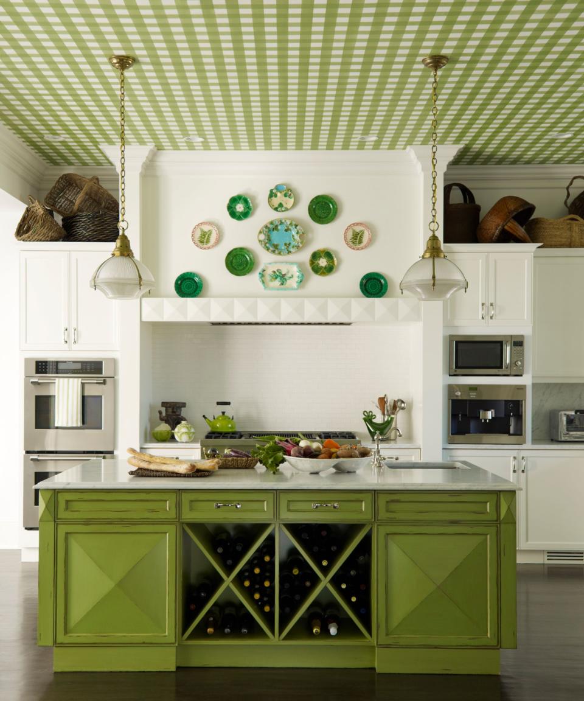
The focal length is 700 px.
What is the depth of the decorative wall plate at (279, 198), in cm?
569.1
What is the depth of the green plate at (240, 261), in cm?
570.3
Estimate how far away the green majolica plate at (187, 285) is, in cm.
569.9
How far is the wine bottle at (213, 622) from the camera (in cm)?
359.0
